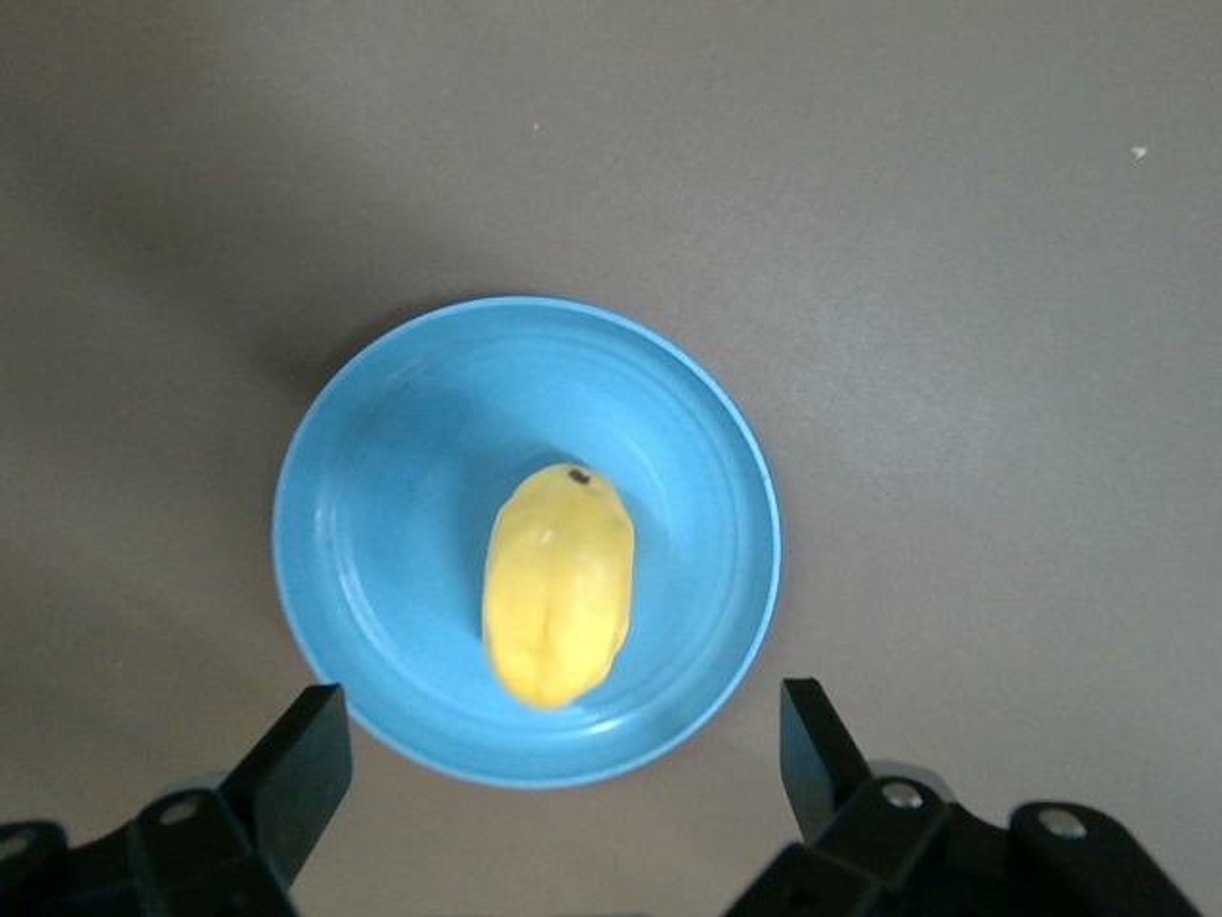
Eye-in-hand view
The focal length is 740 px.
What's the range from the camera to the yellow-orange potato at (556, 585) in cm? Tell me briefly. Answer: 24.4 centimeters, roughly.
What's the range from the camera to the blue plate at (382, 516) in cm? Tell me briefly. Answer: 29.7 centimeters, roughly.
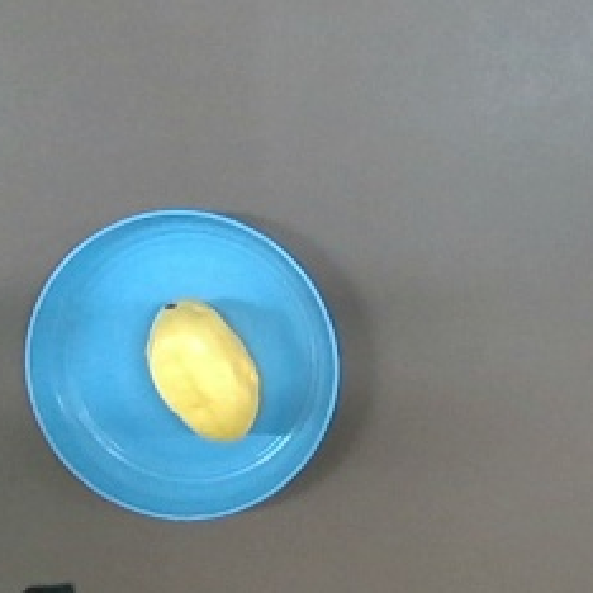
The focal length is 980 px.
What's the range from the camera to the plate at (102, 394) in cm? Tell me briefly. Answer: 63.0 centimeters, roughly.
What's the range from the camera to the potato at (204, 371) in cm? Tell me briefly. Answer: 57.2 centimeters, roughly.
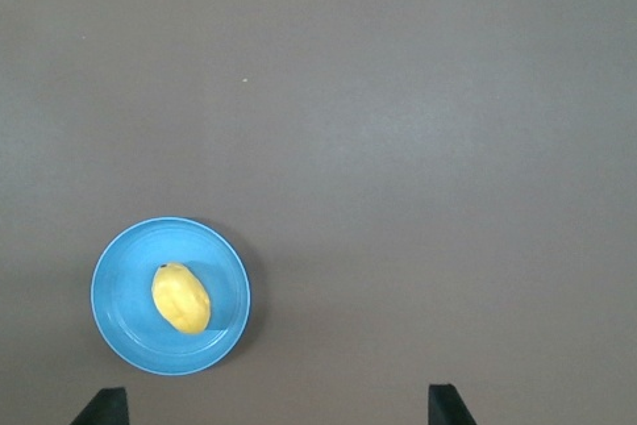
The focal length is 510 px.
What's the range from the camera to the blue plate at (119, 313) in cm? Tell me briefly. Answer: 64.1 centimeters, roughly.
